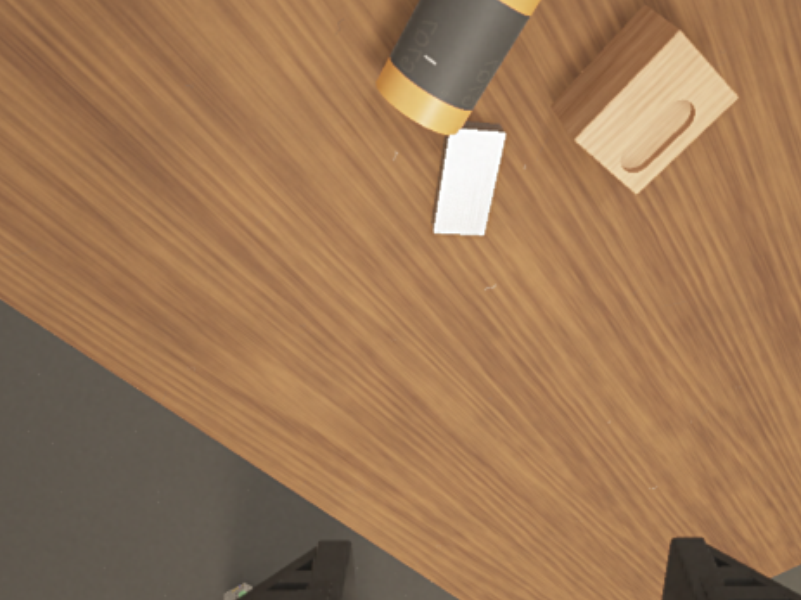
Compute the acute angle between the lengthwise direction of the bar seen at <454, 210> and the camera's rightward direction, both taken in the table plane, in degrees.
Roughly 84 deg.
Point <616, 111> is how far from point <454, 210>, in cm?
Roughly 11.2 centimetres.
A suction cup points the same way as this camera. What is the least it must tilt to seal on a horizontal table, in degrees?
Roughly 38 deg.
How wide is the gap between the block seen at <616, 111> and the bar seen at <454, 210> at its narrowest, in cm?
Roughly 3.0 centimetres.
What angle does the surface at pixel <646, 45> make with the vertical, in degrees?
Roughly 0 deg.
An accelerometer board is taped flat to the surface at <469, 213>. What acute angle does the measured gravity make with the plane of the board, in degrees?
Roughly 90 deg.
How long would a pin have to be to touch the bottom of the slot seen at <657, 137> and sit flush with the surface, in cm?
Roughly 0.6 centimetres.
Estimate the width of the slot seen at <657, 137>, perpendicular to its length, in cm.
Roughly 1.9 centimetres.
